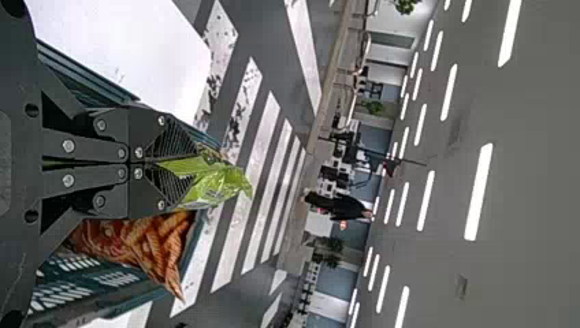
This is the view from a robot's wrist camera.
Q: The spot at pixel (99, 21) — depth in m? Just the number.
A: 0.34
Q: Checking: how far is the spot at pixel (495, 291) from the spot at pixel (253, 183) in m? Just the number.
A: 2.74
Q: For the spot at pixel (235, 125) and the spot at pixel (504, 127), which is farther from the camera?
A: spot at pixel (504, 127)
